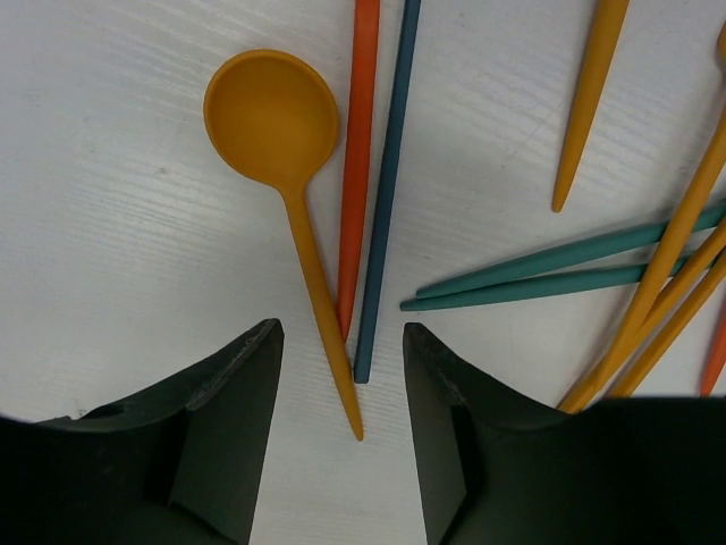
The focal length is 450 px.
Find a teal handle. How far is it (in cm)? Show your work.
Pixel: (579, 281)
Edge pixels: (400, 306), (645, 271)
Apparent size = √((645 − 400)² + (306 − 271)²) = 247 px
Real size ≈ 10.0 cm
Depth = focal length × real size ÷ apparent size = 450 × 10.0 ÷ 247 = 18.2 cm
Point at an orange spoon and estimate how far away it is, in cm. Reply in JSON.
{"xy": [356, 159], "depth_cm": 15.1}
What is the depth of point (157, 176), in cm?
15.3
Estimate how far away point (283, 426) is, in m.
0.213
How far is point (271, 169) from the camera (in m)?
0.149
